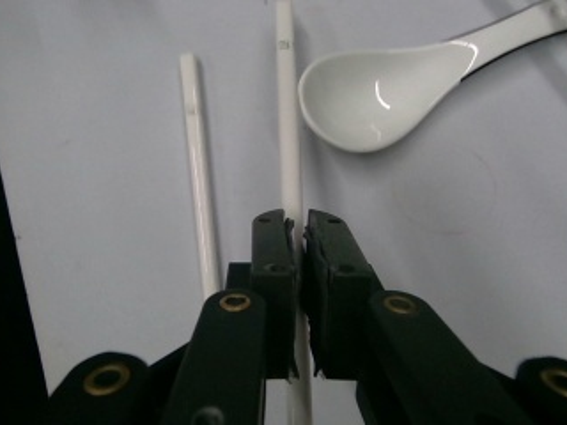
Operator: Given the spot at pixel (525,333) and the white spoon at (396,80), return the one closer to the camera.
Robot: the spot at pixel (525,333)
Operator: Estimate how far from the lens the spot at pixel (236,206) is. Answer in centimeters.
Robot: 15.3cm
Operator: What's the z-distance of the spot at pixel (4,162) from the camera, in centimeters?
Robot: 16.2cm
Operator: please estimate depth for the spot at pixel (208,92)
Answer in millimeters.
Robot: 170mm
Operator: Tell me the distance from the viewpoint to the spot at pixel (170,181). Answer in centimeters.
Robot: 15.7cm
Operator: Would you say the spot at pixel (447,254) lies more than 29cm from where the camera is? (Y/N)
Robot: N
